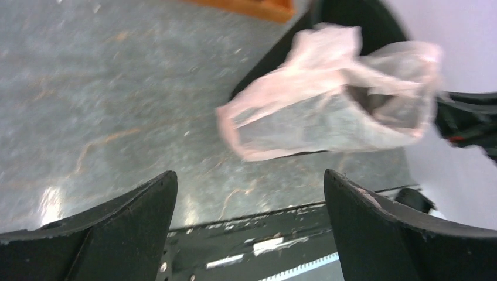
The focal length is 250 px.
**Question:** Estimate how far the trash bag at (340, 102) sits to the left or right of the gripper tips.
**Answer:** 93 mm to the right.

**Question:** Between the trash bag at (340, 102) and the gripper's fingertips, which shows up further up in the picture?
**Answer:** The trash bag at (340, 102).

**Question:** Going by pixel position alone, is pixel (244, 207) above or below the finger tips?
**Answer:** Below.

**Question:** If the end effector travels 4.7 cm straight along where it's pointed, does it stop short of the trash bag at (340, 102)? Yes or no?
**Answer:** Yes.

